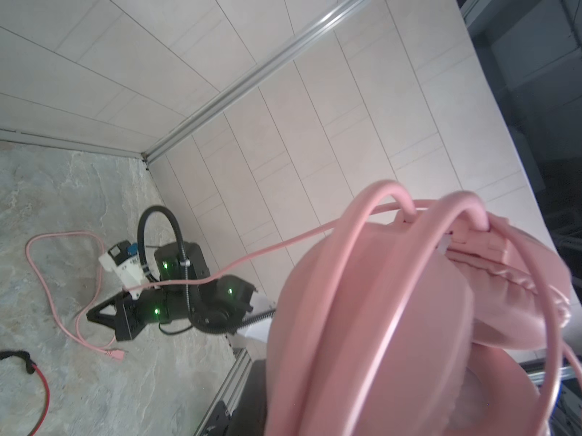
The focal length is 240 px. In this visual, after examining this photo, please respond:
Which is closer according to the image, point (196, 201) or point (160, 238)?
point (160, 238)

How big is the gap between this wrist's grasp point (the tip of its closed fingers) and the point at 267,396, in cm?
2.3

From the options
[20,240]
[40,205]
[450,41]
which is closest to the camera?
[20,240]

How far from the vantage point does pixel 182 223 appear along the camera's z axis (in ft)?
2.793

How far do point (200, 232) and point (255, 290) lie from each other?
1.666 feet

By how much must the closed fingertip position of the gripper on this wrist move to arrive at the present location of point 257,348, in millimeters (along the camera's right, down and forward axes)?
(-116, 396, 775)

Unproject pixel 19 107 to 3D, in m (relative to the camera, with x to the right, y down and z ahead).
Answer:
(-0.524, -0.202, 0.431)

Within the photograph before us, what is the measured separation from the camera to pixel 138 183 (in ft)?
2.332

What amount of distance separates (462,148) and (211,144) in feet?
2.369

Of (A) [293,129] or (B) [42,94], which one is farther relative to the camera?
(A) [293,129]

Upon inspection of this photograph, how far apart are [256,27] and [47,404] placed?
0.794 m

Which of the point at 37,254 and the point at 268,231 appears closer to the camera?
the point at 37,254

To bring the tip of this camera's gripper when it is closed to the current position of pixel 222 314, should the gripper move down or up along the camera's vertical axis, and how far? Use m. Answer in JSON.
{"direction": "down", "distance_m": 0.084}

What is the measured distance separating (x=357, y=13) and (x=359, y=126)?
0.261 metres

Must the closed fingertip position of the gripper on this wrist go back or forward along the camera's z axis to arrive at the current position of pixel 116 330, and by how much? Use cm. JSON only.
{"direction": "forward", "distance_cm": 27.0}

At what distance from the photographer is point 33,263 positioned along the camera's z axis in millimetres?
386

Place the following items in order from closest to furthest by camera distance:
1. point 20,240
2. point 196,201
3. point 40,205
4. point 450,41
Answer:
point 20,240 < point 40,205 < point 450,41 < point 196,201

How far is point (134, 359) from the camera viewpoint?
0.477 meters

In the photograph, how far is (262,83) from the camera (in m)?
0.751

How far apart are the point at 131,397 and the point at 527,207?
3.334ft

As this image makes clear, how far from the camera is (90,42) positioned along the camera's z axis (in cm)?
41.0

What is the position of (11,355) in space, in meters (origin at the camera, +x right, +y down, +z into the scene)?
(-0.415, 0.190, 0.308)

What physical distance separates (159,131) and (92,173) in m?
0.250

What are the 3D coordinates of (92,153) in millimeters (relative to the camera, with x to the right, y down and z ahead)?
(-525, -161, 604)

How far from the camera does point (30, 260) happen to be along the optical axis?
1.248 feet

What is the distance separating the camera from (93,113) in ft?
1.793

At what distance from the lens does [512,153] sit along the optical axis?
0.684m
